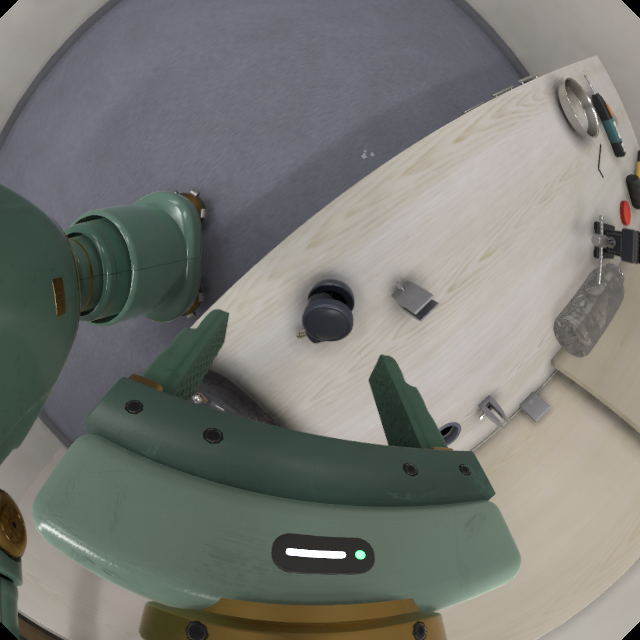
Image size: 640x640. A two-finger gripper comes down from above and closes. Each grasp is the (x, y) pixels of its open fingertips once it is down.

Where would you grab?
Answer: [[397, 308], [424, 283]]

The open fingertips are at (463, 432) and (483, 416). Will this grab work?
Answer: No

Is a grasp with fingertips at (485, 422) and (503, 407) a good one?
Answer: Yes

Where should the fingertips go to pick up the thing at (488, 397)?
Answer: [[488, 424], [501, 401]]

